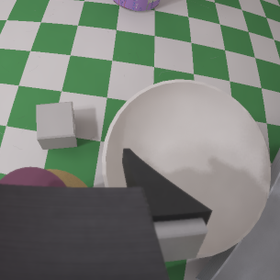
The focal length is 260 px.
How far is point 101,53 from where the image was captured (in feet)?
0.956

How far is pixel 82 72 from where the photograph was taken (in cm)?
27.8

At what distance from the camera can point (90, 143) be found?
25.4cm

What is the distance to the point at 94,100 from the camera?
27.0 centimetres

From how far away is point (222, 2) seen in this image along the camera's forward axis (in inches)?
14.46

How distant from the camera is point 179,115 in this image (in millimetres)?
269

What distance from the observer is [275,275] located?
0.240m

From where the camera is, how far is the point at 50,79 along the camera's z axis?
0.268m

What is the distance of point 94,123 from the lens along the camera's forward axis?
0.857 ft
